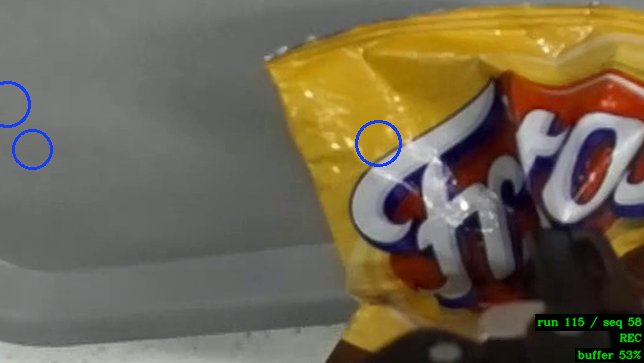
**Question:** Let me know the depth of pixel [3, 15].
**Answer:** Pixel [3, 15] lies at roughly 265 mm from the camera.

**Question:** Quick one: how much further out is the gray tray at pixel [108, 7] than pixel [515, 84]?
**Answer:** Taking pixel [515, 84] as the reference, the gray tray at pixel [108, 7] is farther away by 94 mm.

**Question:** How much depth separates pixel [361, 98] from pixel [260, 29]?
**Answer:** Relative to pixel [361, 98], pixel [260, 29] is further back by 73 mm.

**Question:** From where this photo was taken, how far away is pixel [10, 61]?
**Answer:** The distance between the lens and pixel [10, 61] is 272 mm.

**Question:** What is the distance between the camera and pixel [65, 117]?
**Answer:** From the lens, pixel [65, 117] is about 277 mm away.

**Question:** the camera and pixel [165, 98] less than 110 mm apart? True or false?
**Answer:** false

